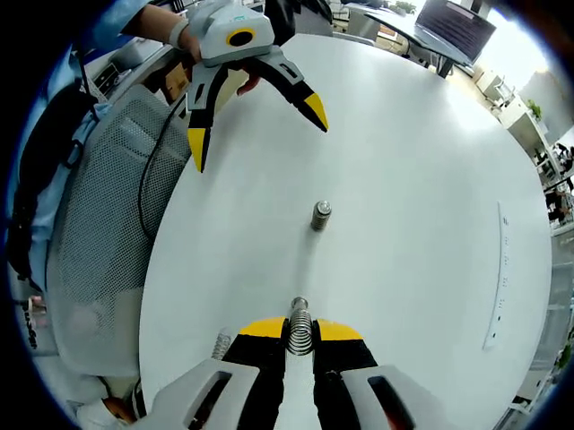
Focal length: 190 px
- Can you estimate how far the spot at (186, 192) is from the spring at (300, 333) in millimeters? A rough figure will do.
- The spring at (300, 333) and the spot at (186, 192) sit about 230 mm from each other.
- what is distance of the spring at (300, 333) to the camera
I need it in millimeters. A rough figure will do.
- The estimated depth of the spring at (300, 333) from the camera is 93 mm.
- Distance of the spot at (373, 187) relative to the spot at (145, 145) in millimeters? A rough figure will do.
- From the spot at (145, 145) to the spot at (373, 187) it is 332 mm.
